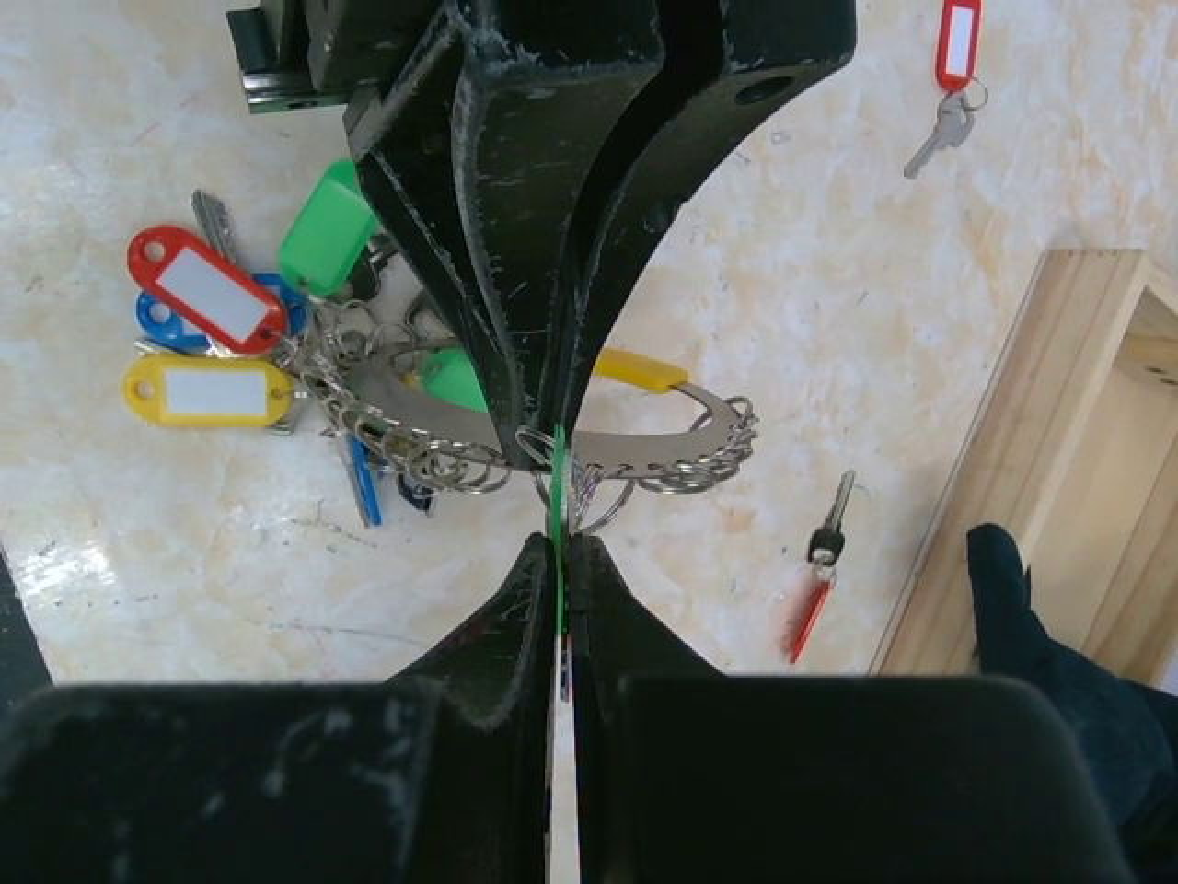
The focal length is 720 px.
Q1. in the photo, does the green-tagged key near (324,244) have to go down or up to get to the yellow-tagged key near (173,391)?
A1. down

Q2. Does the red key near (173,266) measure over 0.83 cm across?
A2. Yes.

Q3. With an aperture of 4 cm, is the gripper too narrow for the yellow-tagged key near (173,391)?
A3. No.

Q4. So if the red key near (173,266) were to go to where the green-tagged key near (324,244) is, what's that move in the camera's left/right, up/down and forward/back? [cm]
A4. 4 right, 1 up, 1 forward

